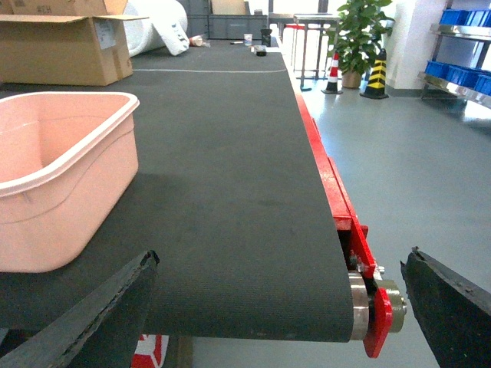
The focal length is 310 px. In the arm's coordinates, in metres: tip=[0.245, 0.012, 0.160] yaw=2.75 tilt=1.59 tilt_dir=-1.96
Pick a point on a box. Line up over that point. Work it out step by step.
Box: pixel (54, 192)
Going straight down, the gripper lands: below the picture
Error right in the picture ~ -0.225 m
Error up in the picture ~ 0.208 m
Picture right, in the arm's axes = (cos(yaw), sin(yaw)) = (cos(2.75), sin(2.75)) = (-0.924, 0.382)
Picture up, in the arm's axes = (-sin(yaw), cos(yaw)) = (-0.382, -0.924)
Move = error right * picture right + error up * picture up = -0.225 * (-0.924, 0.382) + 0.208 * (-0.382, -0.924) = (0.128, -0.278) m
New position = tip + move = (0.245, 0.012) + (0.128, -0.278) = (0.373, -0.266) m
Length of the move = sqrt(0.128**2 + (-0.278)**2) = 0.306 m
Lined up already (within 0.02 m)? 0.306 >= 0.02, so no
